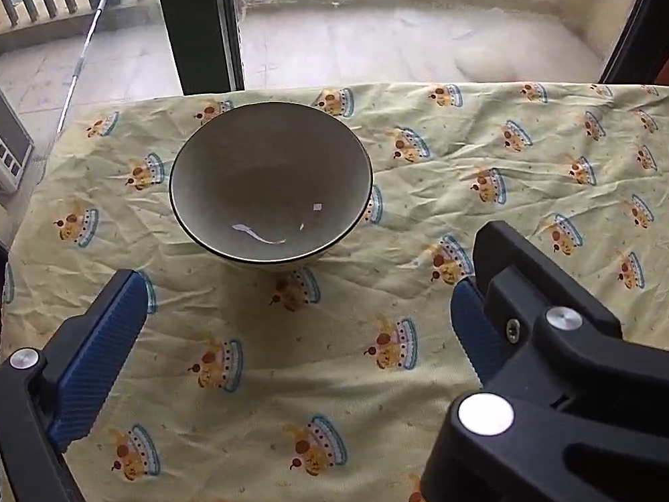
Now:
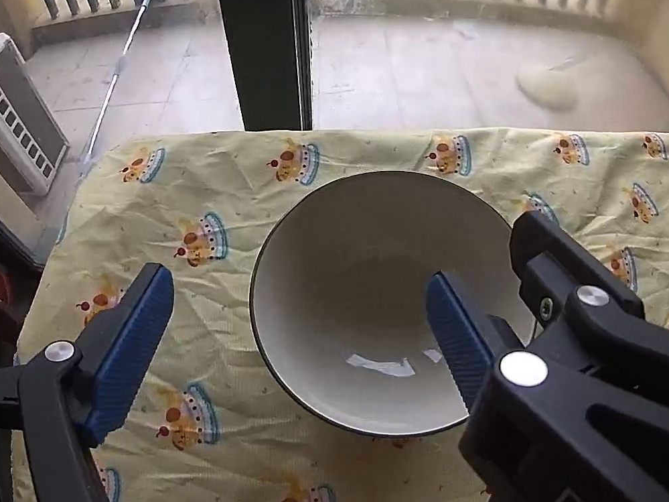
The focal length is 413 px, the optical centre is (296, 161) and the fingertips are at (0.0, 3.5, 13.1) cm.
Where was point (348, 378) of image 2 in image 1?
[250, 254]
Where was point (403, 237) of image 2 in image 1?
[284, 151]
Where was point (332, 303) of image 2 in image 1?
[234, 200]
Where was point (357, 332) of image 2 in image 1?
[255, 220]
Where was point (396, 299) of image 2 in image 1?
[284, 196]
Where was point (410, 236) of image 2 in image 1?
[289, 150]
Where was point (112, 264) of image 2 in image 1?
[80, 193]
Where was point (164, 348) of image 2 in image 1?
[117, 249]
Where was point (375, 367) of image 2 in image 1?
[264, 240]
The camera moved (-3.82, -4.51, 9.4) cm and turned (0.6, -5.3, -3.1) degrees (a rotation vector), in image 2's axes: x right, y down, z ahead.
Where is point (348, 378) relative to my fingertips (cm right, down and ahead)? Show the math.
In image 1: (250, 254)
Lens distortion: too large to triangulate
Depth ≈ 16.8 cm
Right of the camera ≈ 2.4 cm
Down from the camera ≈ 9.9 cm
From the fingertips = (right, down, depth) - fingertips = (2.4, 9.9, 16.8) - (0.0, 3.5, 13.1) = (2.4, 6.4, 3.7) cm
Between the fingers? no
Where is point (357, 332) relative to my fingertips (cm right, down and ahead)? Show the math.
In image 1: (255, 220)
Lens distortion: too large to triangulate
Depth ≈ 19.6 cm
Right of the camera ≈ 3.1 cm
Down from the camera ≈ 8.7 cm
From the fingertips = (right, down, depth) - fingertips = (3.1, 8.7, 19.6) - (0.0, 3.5, 13.1) = (3.1, 5.2, 6.5) cm
Between the fingers? no
